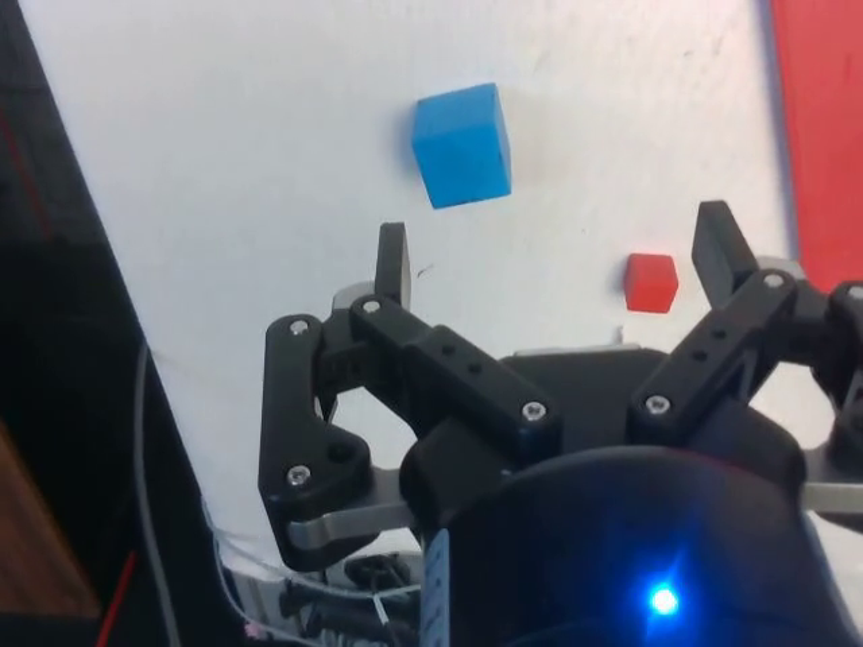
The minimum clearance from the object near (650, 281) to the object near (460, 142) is 12.1 cm.
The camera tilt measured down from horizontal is 48 degrees.
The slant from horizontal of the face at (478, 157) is 3 degrees.
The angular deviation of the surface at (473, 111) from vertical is 0 degrees.
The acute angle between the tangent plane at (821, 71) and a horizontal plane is 1 degree.
